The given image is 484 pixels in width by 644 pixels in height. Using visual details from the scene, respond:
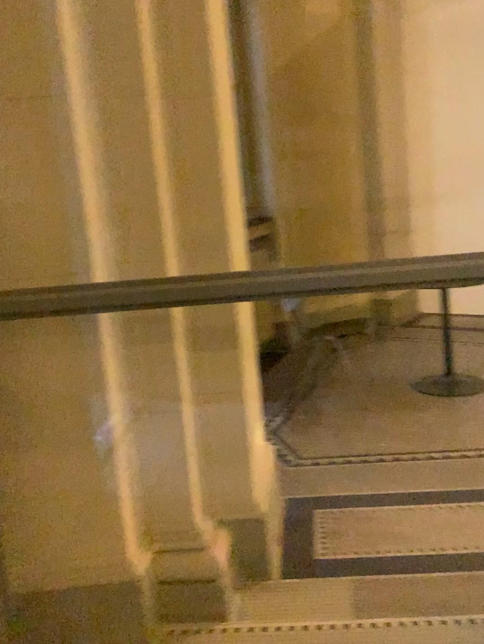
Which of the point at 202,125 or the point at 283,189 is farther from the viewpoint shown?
the point at 202,125

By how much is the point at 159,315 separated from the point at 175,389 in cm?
27

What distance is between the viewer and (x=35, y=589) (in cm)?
227

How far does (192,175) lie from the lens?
2.37 meters

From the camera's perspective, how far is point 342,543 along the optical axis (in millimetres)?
2750

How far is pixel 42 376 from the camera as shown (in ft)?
7.06

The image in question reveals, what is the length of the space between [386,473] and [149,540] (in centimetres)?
128

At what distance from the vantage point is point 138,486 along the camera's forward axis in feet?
7.81

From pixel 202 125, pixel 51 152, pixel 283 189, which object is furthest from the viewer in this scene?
pixel 202 125

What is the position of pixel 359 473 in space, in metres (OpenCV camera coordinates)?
(0.54, 0.69, 3.30)

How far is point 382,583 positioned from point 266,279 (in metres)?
1.26

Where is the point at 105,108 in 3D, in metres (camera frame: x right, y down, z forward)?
(-0.42, -0.66, 2.17)

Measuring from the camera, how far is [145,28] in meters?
2.19

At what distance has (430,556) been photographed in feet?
8.51

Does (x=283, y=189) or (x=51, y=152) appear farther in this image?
(x=51, y=152)

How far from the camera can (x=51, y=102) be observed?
199cm

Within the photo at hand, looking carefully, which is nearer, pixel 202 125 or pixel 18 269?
pixel 18 269

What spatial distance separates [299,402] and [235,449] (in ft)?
5.23

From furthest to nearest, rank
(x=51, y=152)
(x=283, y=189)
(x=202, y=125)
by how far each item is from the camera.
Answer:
(x=202, y=125) > (x=51, y=152) > (x=283, y=189)

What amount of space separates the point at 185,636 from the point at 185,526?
36cm

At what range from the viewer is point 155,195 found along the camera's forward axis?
2.24m

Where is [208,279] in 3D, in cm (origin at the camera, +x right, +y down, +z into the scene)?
(-8, -11, 184)

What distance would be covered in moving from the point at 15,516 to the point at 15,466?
6.3 inches
